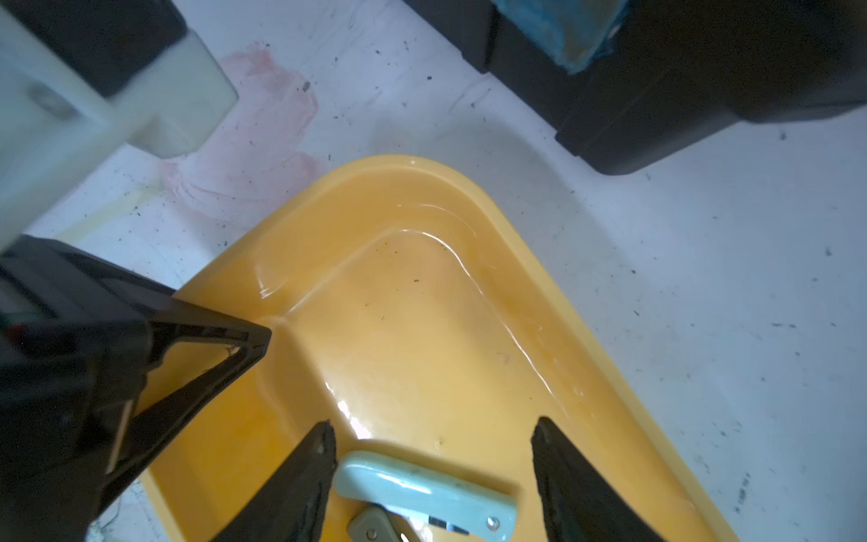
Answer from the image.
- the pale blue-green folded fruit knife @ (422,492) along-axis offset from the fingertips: 1.2 in
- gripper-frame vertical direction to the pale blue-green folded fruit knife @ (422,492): down
